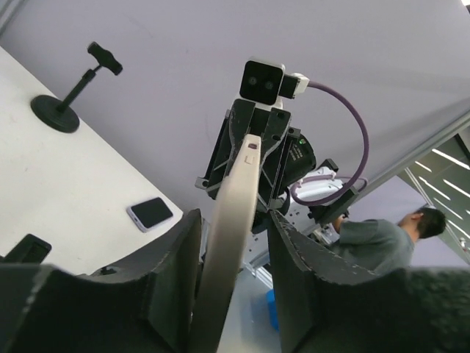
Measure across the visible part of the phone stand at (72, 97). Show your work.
Actual span: about 21.9 cm
Edge pixels: (45, 123), (113, 58)
Span in pixels = sqrt((113 - 45)^2 + (123 - 58)^2) = 94 px
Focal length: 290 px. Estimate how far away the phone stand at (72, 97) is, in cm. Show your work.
Distance from the camera = focal length * actual span / span in pixels = 290 * 21.9 / 94 = 67.6 cm
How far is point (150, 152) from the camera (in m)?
0.881
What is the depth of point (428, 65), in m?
0.772
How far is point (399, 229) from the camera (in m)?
1.977
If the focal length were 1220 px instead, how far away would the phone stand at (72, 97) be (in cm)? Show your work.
Distance from the camera = focal length * actual span / span in pixels = 1220 * 21.9 / 94 = 284.2 cm
